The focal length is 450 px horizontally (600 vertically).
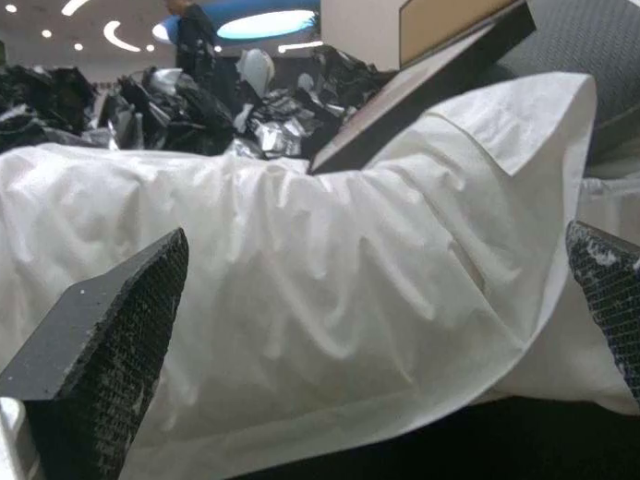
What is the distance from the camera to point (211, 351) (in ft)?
1.454

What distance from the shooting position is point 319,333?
1.449 feet

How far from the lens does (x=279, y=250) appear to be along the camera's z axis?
0.451 metres

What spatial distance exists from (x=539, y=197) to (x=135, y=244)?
0.397m

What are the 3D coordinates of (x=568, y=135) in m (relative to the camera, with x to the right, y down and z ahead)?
(0.237, -0.075, 0.412)

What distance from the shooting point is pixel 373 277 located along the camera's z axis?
0.445m

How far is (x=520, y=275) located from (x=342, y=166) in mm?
313

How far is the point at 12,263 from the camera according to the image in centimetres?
42.4

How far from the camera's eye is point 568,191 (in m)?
0.410

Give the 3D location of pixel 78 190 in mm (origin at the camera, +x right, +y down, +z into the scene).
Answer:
(-246, -38, 459)

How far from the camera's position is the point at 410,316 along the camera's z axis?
17.34 inches

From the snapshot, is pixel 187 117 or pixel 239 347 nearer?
pixel 239 347

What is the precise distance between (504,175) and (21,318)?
1.529 feet

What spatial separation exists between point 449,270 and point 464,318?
0.040 meters

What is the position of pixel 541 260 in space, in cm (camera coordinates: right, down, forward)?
(21.7, 1.5, 42.6)

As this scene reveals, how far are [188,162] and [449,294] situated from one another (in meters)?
0.297

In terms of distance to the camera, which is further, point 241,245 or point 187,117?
point 187,117

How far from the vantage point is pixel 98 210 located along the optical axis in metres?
0.452

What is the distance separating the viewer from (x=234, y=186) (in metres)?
0.477

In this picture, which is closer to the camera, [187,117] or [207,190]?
[207,190]

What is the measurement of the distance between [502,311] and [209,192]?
313 mm
